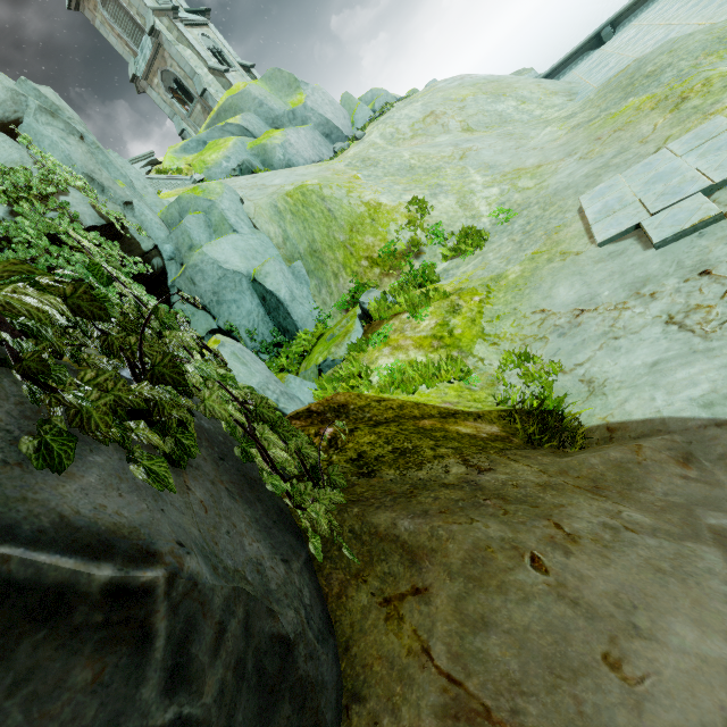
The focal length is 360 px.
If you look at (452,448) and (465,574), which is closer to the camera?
(465,574)

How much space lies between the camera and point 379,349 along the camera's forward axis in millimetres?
7465

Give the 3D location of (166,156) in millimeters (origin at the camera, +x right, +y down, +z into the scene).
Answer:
(-12216, -12850, 22531)

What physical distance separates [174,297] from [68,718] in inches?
546

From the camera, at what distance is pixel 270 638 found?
1.20m

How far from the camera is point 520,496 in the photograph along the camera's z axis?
238cm

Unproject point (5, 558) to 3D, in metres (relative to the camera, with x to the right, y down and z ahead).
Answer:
(-0.65, 0.35, 0.66)

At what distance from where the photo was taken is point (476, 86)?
19516 mm

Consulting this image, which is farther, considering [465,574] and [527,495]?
[527,495]

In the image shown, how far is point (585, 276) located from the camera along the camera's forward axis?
6254mm

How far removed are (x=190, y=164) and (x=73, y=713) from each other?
26.4 meters

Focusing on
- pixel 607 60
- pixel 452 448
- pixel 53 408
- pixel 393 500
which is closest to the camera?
pixel 53 408

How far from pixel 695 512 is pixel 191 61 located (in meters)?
38.8

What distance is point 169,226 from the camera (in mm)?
12875

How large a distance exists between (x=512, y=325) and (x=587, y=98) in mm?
13778

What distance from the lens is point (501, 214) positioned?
34.3 feet

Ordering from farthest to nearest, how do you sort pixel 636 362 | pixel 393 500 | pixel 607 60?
pixel 607 60, pixel 636 362, pixel 393 500

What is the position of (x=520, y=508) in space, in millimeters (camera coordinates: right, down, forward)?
(959, 883, 2217)

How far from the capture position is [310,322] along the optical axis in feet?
40.7

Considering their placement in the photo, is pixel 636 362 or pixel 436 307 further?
pixel 436 307

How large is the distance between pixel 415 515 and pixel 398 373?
14.5 ft

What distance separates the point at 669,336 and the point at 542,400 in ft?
5.72

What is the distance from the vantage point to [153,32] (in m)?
27.0
